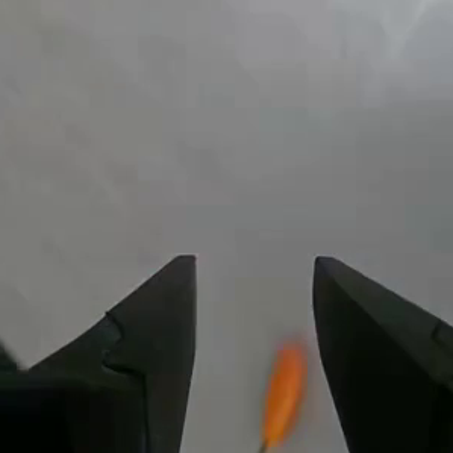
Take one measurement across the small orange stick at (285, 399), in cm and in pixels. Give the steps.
Actual span ≈ 1.6 cm
Endpoints: (265, 394), (300, 403)
Span in pixels = sqrt((300 - 265)^2 + (403 - 394)^2) = 36 px
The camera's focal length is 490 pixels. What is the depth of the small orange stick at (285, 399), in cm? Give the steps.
Distance = focal length * actual span / span in pixels = 490 * 1.6 / 36 = 21.8 cm
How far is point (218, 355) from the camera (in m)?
0.249
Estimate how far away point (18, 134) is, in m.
0.289
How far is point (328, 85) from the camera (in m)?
0.195
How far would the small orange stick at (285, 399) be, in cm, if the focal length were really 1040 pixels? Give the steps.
Distance = focal length * actual span / span in pixels = 1040 * 1.6 / 36 = 46.2 cm
